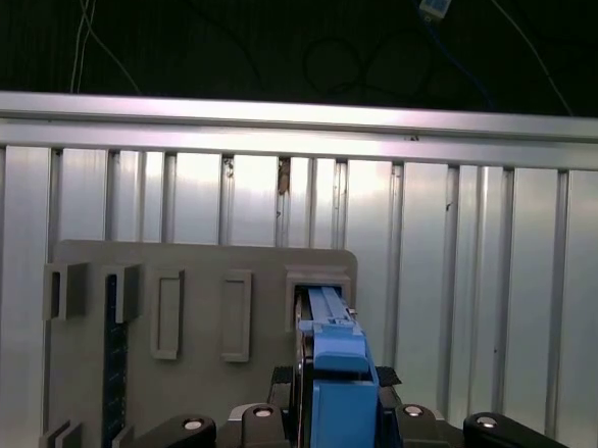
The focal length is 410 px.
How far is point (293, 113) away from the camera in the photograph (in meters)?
0.284

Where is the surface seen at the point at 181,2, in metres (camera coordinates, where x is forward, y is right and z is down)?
(1.126, -0.327, -0.615)

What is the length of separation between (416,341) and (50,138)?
29.6cm

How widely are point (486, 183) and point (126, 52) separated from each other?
3.726 ft

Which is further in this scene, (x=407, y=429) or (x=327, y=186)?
(x=327, y=186)

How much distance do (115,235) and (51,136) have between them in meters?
0.083

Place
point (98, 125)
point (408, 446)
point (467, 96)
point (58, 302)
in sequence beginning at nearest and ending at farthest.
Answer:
1. point (408, 446)
2. point (58, 302)
3. point (98, 125)
4. point (467, 96)

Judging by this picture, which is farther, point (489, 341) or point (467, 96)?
point (467, 96)

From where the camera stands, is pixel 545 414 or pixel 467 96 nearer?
pixel 545 414

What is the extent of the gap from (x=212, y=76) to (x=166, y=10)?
0.728 feet

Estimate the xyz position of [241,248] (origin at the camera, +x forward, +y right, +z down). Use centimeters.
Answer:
(27.6, -3.9, 1.7)

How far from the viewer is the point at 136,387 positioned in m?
0.277

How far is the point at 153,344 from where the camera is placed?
26.8 centimetres

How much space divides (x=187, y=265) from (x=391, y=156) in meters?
0.160

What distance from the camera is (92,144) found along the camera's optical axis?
0.286 m

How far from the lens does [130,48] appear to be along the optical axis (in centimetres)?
113.0

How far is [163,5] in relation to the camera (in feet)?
3.697

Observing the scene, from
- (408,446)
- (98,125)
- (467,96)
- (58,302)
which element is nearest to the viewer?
(408,446)

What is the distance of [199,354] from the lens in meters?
0.276

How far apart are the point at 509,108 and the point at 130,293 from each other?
3.849 feet

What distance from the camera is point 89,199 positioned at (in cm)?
28.6

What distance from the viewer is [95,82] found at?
3.711 feet

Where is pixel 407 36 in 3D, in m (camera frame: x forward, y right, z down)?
(1.118, 0.303, -0.522)
